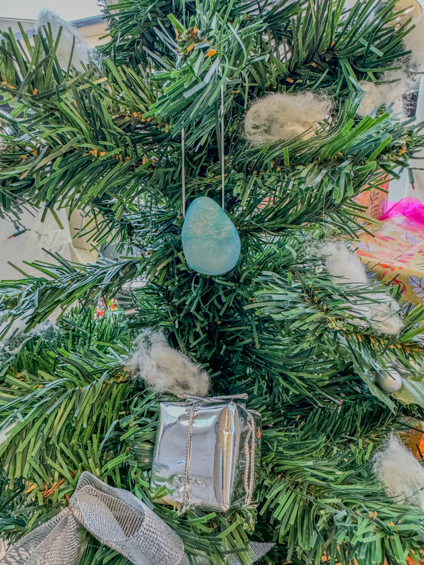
[INFO] the silver foil gift box at x=207, y=453 aperture needed (centimetres): 5.1
[INFO] the blue aragonite charm at x=209, y=238 grip opening (centimetres): 2.7
[INFO] the blue aragonite charm at x=209, y=238 real-world length (centimetres): 3.9
[INFO] the fluffy fiber on branch at x=285, y=117 maximum length (centimetres): 4.2
[INFO] estimated 3D distance, the blue aragonite charm at x=209, y=238 to the silver foil gift box at x=207, y=453 (centimetres): 10.2
